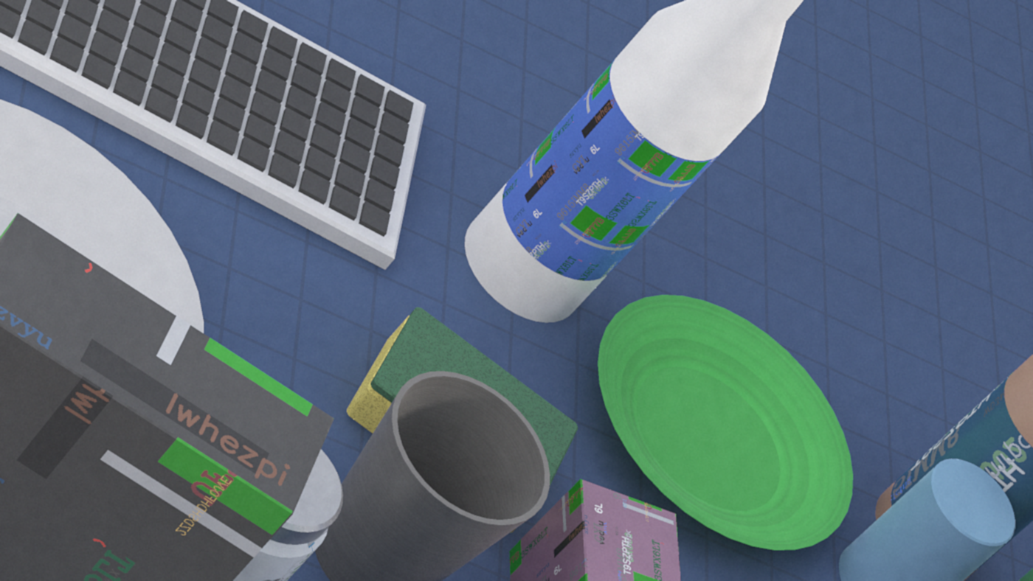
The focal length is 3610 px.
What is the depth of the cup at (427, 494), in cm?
177.2
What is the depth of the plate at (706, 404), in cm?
200.6
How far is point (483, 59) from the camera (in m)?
2.127
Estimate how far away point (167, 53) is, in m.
1.949
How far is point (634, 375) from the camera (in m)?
2.016
